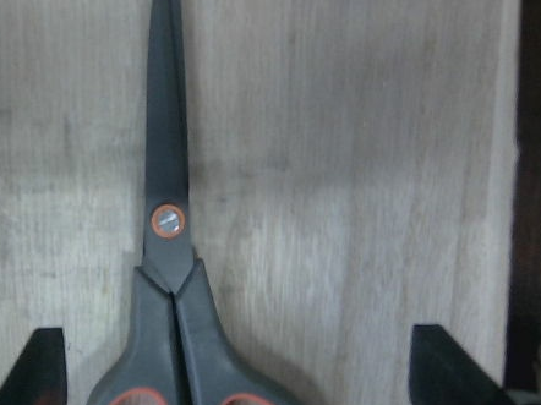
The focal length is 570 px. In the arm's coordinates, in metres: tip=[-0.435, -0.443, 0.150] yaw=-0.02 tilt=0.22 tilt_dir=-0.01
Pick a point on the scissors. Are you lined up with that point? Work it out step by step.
Scissors: pixel (180, 360)
Going straight down, the gripper lands at: (211, 346)
Error right in the picture ≈ -0.010 m
Error up in the picture ≈ -0.005 m
Picture right, in the arm's axes = (cos(yaw), sin(yaw)) = (cos(-0.02), sin(-0.02)) = (1.000, -0.020)
Picture up, in the arm's axes = (-sin(yaw), cos(yaw)) = (0.020, 1.000)
Move = error right × picture right + error up × picture up = -0.010 × (1.000, -0.020) + (-0.005) × (0.020, 1.000) = (-0.010, -0.005) m
Goal = tip + move = (-0.435, -0.443) + (-0.010, -0.005) = (-0.445, -0.448) m
Distance to move = √((-0.010)² + (-0.005)²) = 0.011 m
Lined up (within 0.02 m)? 0.011 < 0.02, so yes
